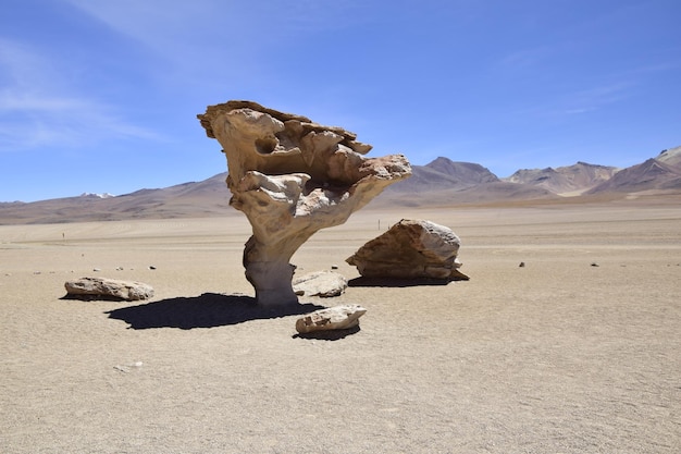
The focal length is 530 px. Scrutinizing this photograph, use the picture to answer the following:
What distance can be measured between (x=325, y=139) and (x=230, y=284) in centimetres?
567

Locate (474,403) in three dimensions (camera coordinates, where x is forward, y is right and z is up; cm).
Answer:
(521, 131, -172)

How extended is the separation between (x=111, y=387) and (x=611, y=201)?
277 feet

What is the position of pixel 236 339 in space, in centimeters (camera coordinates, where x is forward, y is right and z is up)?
(816, -159, -172)

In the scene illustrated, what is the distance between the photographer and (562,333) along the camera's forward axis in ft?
26.5

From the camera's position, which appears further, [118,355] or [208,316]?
[208,316]

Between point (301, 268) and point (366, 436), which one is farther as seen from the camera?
point (301, 268)

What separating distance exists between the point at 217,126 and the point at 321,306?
4.11 m

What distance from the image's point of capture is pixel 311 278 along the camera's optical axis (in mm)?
13250

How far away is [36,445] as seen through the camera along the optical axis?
4.38 meters

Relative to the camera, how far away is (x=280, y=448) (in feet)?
14.2

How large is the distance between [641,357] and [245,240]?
3253cm

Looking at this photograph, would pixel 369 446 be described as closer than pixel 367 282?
Yes

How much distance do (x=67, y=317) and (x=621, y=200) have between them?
8450cm

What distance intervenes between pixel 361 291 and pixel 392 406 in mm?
7581

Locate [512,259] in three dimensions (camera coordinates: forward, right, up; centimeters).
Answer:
(1867, 604, -114)

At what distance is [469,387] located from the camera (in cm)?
571

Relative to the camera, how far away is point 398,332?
848 cm

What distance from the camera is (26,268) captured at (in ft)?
63.1

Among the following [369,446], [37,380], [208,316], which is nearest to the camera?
[369,446]

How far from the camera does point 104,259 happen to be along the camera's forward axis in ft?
77.0

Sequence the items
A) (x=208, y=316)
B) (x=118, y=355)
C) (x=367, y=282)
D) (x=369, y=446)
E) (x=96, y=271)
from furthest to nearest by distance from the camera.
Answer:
(x=96, y=271) > (x=367, y=282) > (x=208, y=316) > (x=118, y=355) > (x=369, y=446)

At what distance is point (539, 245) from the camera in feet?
77.8
